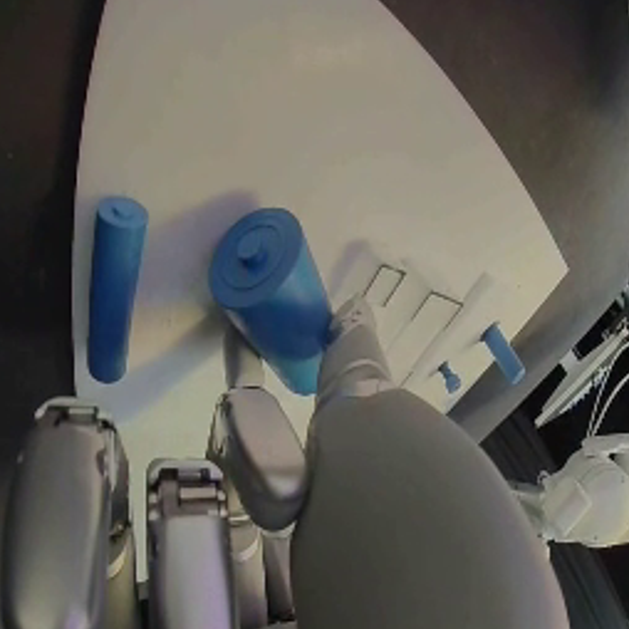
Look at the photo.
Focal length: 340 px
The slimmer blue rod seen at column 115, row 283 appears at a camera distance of 0.087 meters.
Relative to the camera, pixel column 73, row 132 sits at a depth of 0.074 meters.
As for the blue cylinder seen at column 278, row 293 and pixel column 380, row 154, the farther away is pixel column 380, row 154.
